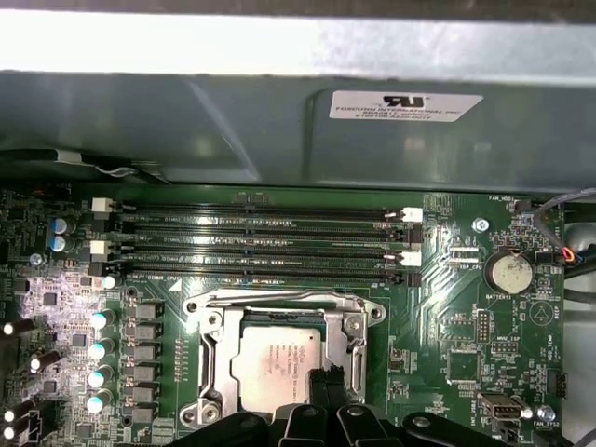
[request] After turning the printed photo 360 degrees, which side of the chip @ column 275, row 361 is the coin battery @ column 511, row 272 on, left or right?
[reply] right
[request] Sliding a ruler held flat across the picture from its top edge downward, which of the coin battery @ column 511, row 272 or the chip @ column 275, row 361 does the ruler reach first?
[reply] the coin battery
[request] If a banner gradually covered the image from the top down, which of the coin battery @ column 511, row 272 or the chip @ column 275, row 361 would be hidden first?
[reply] the coin battery
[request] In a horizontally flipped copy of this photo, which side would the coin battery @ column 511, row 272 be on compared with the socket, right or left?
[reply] left
